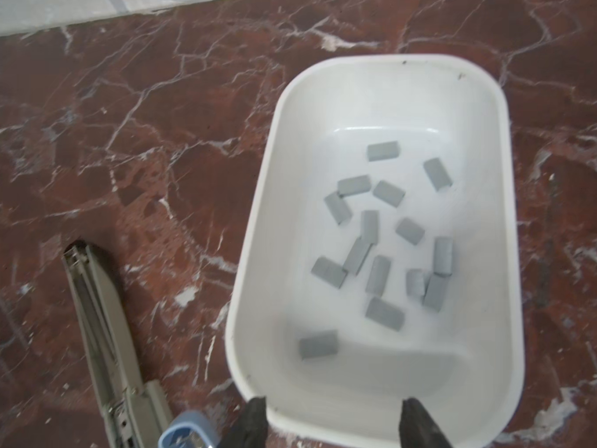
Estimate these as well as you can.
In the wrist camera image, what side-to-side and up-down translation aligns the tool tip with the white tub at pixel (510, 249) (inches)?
4.1 inches to the right / 0.3 inches up
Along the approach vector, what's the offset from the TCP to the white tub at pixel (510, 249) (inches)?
3.3 inches
